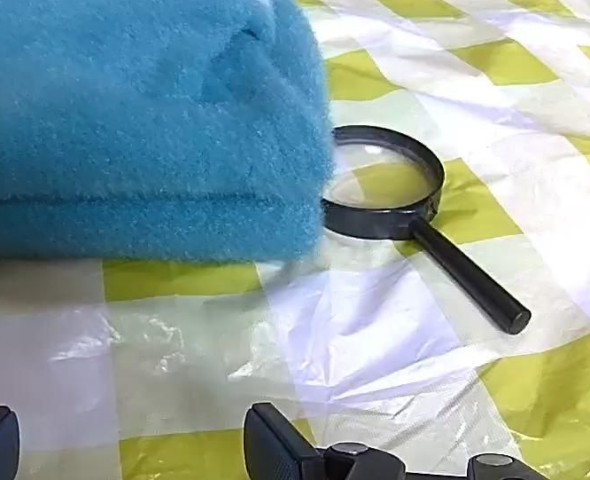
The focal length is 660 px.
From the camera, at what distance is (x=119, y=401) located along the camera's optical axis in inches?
7.52

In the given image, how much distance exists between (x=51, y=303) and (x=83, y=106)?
2.75 inches

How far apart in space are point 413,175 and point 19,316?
17.2 centimetres

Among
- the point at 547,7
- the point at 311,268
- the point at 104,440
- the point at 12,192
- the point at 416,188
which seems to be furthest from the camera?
the point at 547,7

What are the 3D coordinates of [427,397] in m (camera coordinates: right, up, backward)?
(0.042, -0.047, -0.199)

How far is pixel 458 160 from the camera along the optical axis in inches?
11.71

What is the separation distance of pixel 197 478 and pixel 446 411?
3.05 inches

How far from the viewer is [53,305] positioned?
21.8cm

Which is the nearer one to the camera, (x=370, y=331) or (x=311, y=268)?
(x=370, y=331)

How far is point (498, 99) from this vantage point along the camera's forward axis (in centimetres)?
34.4

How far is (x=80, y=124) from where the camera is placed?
20.8 centimetres

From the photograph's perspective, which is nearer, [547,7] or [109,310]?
[109,310]

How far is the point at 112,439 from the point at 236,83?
0.439 ft

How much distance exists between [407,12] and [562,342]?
0.299 meters

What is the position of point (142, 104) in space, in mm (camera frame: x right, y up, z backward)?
(-51, 46, -217)

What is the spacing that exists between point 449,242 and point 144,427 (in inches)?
5.07

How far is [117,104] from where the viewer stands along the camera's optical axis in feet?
0.705

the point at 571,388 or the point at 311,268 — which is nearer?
the point at 571,388

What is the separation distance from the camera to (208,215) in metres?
0.223

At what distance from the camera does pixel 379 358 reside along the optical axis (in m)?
0.211

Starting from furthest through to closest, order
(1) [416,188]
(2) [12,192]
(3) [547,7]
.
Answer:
(3) [547,7]
(1) [416,188]
(2) [12,192]

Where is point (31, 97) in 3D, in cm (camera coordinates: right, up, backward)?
(-9.1, 5.1, -21.5)

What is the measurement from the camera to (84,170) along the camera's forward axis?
8.14 inches
